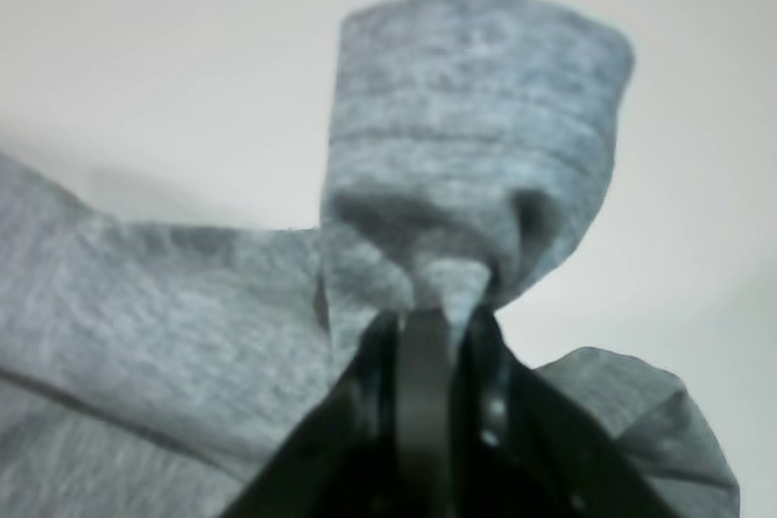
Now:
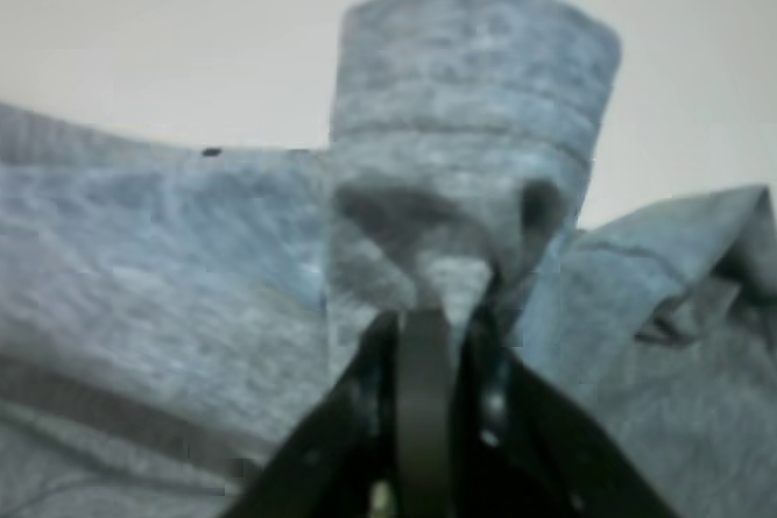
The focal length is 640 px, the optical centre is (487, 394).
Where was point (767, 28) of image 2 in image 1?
[746, 295]
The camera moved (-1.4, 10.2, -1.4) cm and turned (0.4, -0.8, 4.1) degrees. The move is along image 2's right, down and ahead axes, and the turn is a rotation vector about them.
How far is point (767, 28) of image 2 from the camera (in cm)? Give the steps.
Same point in image 1: (746, 295)
Lens distortion: small
With the camera's turn undone = (746, 295) rotated by (-0.4, 0.8, -4.1) degrees = (749, 280)
Shift in y = 280 − 28 = 252 px
Pixels from centre = 280 − 394 = -114 px
Depth = (focal length × move down − pixels from centre × move ahead) / shift = (640 × 10.2 − (-114) × (-1.4)) / 252 = (6528 − 159.6) / 252 = 6368.4 / 252 = 25.3 cm
